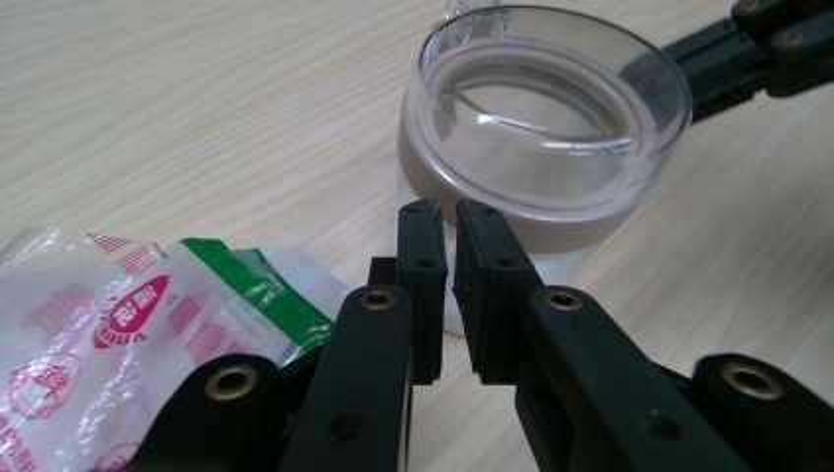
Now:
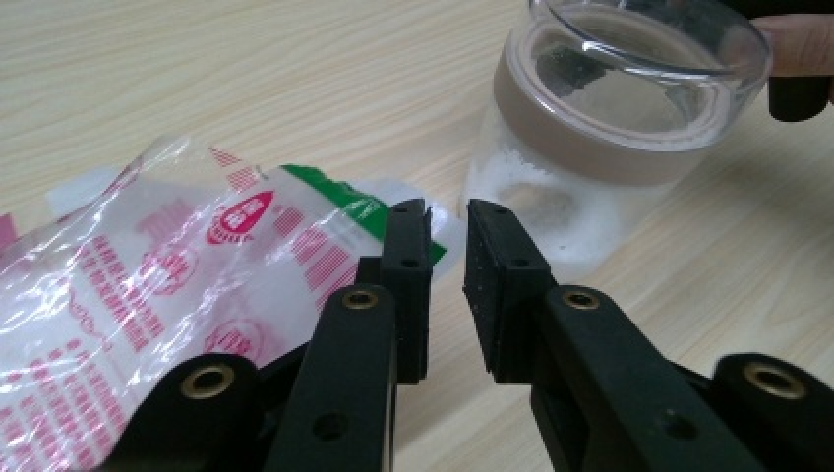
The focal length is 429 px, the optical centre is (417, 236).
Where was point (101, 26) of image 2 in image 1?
out of view
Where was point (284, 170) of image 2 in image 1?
[184, 245]
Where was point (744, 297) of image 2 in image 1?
[699, 321]
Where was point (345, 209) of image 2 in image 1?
[245, 296]
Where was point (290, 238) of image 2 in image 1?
[186, 335]
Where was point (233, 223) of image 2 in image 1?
[122, 319]
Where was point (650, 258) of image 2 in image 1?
[600, 289]
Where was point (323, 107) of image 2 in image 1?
[243, 152]
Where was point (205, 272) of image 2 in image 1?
[89, 385]
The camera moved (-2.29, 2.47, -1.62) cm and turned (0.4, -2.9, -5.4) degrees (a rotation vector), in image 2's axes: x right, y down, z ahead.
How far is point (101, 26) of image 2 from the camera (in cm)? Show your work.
Same point in image 1: out of view, so can't triangulate
Estimated depth ~ 27.7 cm
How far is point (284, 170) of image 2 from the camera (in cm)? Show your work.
Same point in image 1: (184, 245)
Lens distortion: small
With the camera's turn undone = (184, 245) rotated by (-0.4, 2.9, 5.4) degrees = (211, 227)
Disparity in x = 211 - 284 = -73 px
Pixels from centre = 211 - 417 = -206 px
Depth = (focal length * move right - pixels from centre * move ahead) / disparity = (429 * (-2.29) - (-206) * (-1.62)) / (-73) = (-982.41 - 333.72) / (-73) = -1316.13 / (-73) = 18.0 cm
